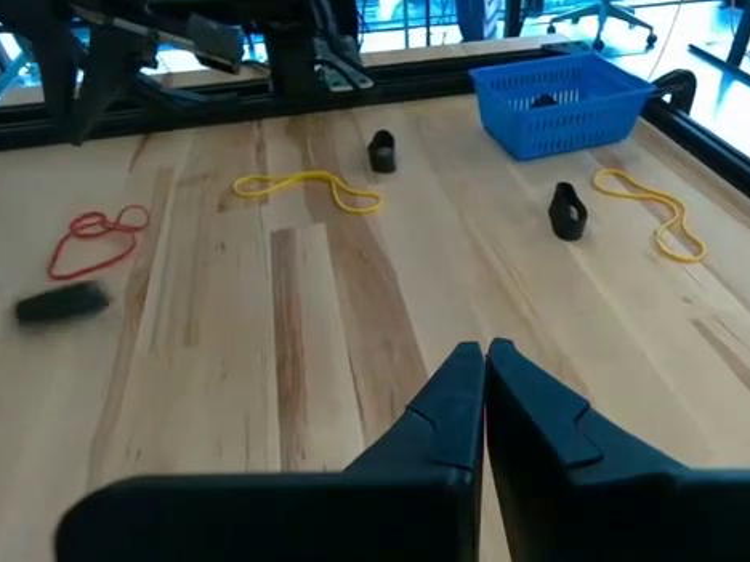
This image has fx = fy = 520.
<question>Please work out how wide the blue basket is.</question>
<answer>16.6 centimetres</answer>
